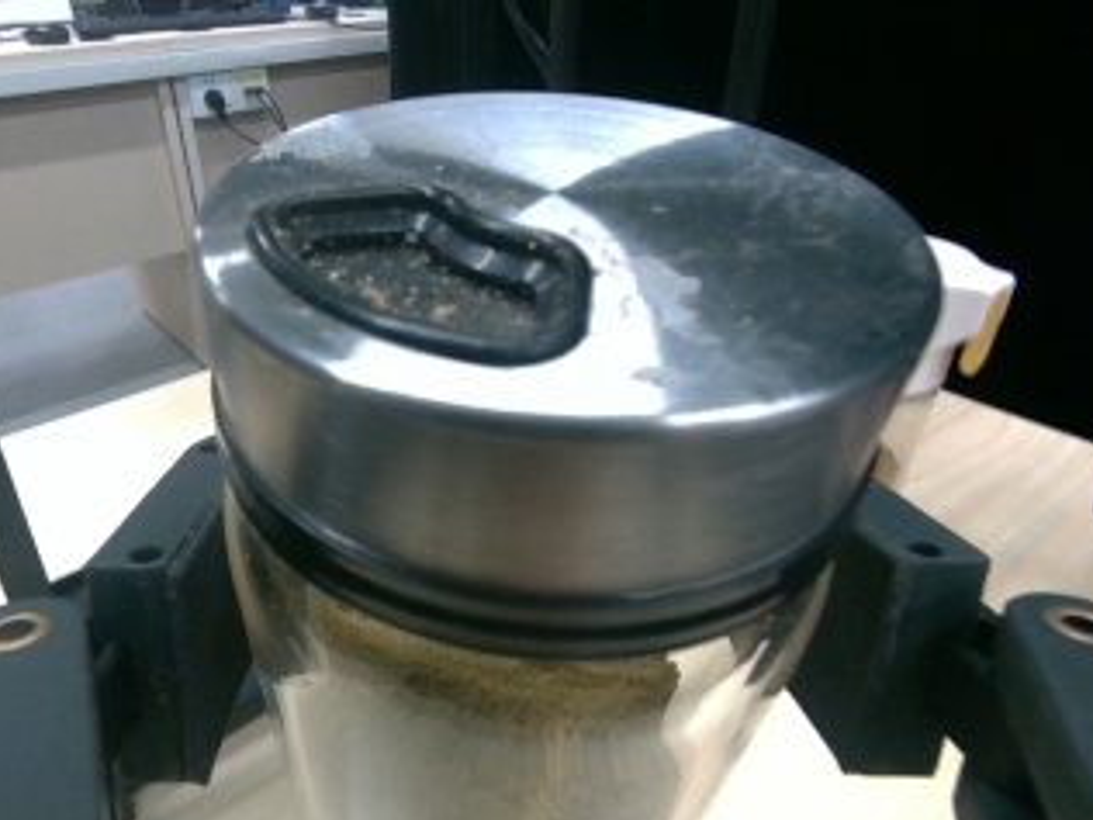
Operator: How wide must the gripper open to fit around the steel lid?
Options: 5 cm | 9 cm
Robot: 5 cm
Operator: Give the depth of the steel lid relative to the camera.
Options: 3 cm | 1 cm | 5 cm | 2 cm
Robot: 5 cm
